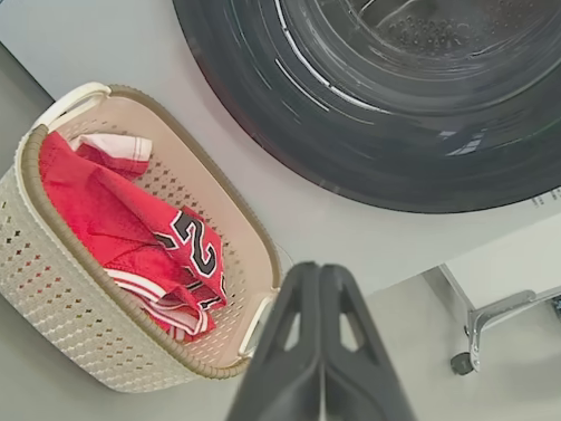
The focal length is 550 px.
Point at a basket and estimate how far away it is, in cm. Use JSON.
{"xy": [179, 175], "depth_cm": 62.5}
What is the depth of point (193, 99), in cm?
59.7
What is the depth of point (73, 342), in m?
0.52
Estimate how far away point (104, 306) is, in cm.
46.9
